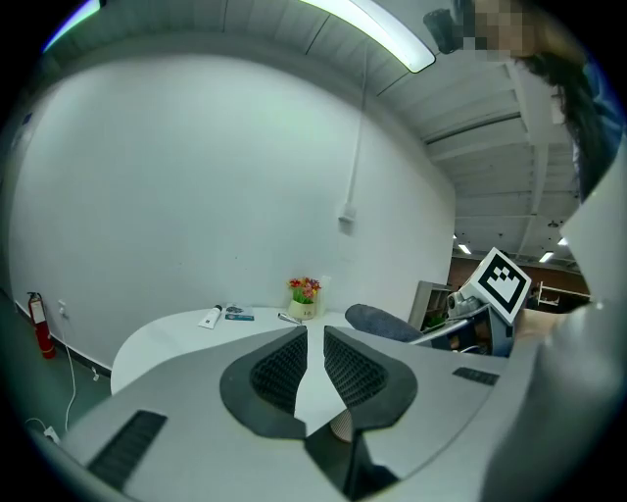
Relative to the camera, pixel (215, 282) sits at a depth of 0.595 meters.
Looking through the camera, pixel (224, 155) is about 0.557 meters away.
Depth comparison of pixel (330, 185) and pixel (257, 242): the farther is pixel (330, 185).
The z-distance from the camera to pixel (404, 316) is 1.219 meters.
